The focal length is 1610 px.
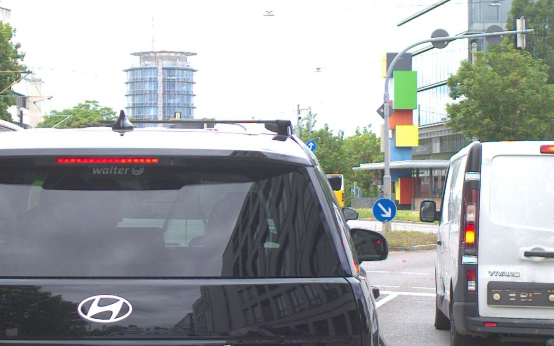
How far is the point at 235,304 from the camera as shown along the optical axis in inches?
190

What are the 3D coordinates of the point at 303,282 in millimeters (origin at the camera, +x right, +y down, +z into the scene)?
(83, 335, 4966)

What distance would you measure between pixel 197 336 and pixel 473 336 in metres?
9.20

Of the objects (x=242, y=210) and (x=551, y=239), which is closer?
(x=242, y=210)

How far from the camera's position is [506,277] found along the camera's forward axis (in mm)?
13414

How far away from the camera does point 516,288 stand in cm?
1338

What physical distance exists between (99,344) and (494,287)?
29.5 feet

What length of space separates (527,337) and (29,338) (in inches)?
352

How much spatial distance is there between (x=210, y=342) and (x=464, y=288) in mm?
9947

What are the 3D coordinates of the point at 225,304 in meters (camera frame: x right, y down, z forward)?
(-0.16, 0.40, 4.87)

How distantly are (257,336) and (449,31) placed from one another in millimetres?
43909

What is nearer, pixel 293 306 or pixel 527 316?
pixel 293 306

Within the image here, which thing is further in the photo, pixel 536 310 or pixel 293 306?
pixel 536 310

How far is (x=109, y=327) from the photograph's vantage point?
501 cm

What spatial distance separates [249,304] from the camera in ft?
15.9

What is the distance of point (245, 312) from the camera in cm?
486

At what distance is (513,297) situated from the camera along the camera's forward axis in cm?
1342

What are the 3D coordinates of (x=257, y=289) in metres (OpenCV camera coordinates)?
(-0.06, 0.35, 4.90)

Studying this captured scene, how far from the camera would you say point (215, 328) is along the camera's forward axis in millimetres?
4929

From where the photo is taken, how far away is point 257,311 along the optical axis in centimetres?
486

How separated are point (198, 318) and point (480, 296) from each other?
28.8 ft
